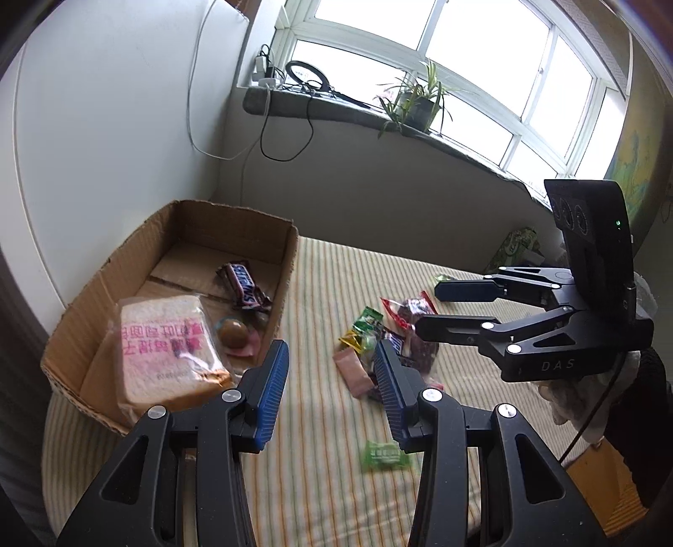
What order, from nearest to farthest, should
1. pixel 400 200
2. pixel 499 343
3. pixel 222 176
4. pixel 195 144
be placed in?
pixel 499 343 → pixel 195 144 → pixel 222 176 → pixel 400 200

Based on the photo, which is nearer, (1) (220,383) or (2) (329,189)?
(1) (220,383)

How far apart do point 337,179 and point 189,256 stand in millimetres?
522

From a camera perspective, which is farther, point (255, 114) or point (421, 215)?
point (421, 215)

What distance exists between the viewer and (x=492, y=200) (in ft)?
2.511

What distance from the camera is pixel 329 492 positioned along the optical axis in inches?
5.76

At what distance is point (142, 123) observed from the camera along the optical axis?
0.219 meters

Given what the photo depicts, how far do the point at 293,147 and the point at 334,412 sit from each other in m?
0.640

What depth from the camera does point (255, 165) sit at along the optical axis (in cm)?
64.4

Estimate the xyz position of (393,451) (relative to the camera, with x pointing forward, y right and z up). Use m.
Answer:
(0.181, 0.052, -0.146)

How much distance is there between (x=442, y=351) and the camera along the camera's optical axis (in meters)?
0.296

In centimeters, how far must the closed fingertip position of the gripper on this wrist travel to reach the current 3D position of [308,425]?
10.2

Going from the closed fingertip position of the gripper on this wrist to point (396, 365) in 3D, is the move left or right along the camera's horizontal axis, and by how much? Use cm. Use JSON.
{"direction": "right", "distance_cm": 2.5}

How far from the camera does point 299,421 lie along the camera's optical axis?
188 millimetres

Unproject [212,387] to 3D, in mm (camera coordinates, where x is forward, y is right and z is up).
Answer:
(148, -78, -71)

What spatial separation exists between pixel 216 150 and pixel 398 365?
683 millimetres

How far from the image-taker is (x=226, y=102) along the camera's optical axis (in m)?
0.512

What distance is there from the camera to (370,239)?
833mm

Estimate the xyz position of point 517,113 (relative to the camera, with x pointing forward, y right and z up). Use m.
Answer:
(1.146, 1.273, 1.138)

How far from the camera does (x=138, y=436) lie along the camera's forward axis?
0.162 ft

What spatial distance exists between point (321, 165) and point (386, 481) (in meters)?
0.699

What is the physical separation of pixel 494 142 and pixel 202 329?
1.891m

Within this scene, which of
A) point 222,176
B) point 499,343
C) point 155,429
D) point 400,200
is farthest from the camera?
point 400,200

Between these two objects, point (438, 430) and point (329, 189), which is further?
point (329, 189)

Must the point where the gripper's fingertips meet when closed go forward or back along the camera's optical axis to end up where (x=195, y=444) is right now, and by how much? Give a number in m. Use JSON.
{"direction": "back", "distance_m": 0.069}

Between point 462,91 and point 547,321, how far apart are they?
1.606m

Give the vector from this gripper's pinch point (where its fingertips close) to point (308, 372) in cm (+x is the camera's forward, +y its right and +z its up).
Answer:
(9.7, -2.1, -5.0)
